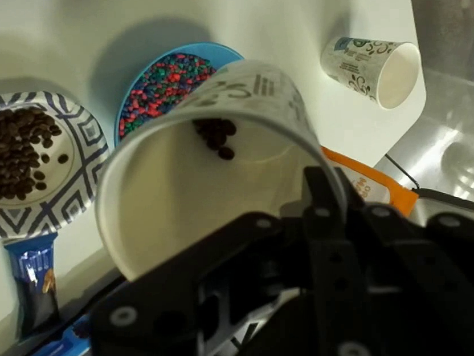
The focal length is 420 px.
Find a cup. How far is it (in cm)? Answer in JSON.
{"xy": [371, 65], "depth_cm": 52.1}
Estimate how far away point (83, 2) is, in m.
0.387
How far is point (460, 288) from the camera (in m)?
0.087
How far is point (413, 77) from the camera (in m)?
0.555
